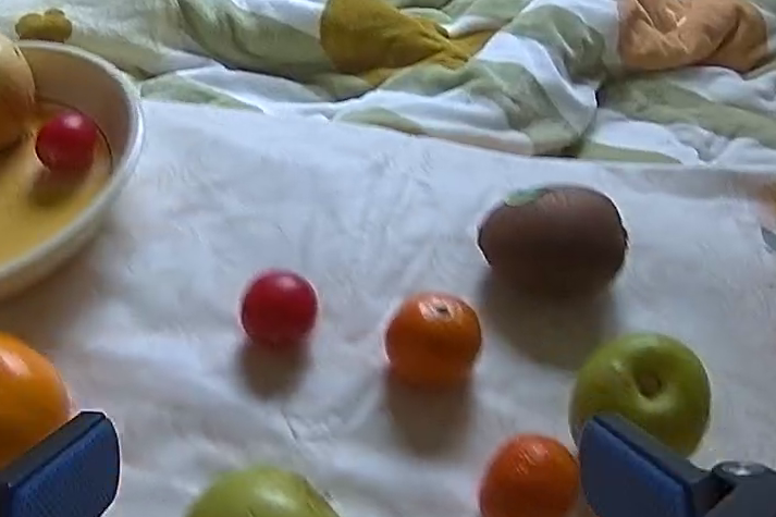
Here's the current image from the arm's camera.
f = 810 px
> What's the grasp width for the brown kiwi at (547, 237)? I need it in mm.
about 63 millimetres
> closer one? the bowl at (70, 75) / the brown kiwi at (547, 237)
the brown kiwi
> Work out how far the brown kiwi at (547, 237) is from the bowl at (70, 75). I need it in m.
about 0.266 metres
